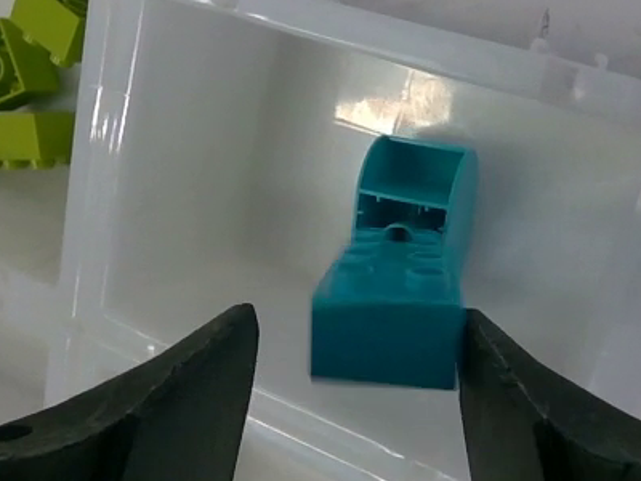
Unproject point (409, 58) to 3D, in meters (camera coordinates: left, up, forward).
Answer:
(-0.022, 0.045, 0.153)

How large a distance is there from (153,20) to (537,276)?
152 mm

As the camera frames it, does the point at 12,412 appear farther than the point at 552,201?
Yes

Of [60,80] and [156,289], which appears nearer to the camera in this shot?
[156,289]

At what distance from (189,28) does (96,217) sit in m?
0.07

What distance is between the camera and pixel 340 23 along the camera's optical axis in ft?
0.52

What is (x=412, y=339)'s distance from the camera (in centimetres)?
12.8

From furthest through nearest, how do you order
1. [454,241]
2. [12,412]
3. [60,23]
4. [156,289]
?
1. [12,412]
2. [60,23]
3. [156,289]
4. [454,241]

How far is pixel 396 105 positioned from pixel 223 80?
6.3 centimetres

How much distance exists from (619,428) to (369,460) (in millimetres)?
117

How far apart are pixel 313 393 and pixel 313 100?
11.4 cm

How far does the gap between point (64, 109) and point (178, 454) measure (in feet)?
0.76

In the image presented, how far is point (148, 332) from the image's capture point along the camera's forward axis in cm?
20.7

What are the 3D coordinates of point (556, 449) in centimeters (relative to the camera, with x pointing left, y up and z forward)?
(-2.6, -2.3, 6.7)

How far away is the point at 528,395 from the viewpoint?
0.09 m

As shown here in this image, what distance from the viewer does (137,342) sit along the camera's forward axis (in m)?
0.21

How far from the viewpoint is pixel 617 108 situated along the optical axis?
0.14 metres

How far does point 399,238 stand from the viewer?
17.9cm

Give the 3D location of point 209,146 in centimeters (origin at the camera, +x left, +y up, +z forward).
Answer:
(3.8, 3.3, 22.3)

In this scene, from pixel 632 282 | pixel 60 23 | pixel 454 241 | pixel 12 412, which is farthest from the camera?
pixel 12 412

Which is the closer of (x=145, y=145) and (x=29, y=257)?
(x=145, y=145)

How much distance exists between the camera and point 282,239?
26.3cm

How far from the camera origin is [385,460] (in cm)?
18.0
